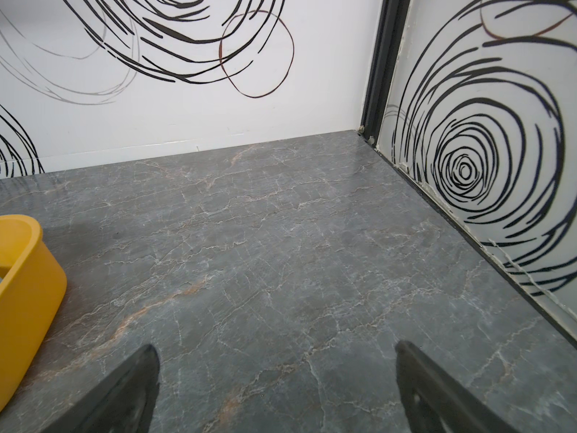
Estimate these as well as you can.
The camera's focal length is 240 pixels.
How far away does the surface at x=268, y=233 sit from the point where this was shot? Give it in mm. The depth is 280 mm.
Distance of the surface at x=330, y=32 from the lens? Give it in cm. Depth: 40.3 cm.
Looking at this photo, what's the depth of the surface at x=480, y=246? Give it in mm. I'd estimate 325 mm.
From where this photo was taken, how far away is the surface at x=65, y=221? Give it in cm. 30.0 cm from the camera.
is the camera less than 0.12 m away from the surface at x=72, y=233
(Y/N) N
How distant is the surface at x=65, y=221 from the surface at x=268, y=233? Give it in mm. My estimate is 266 mm.
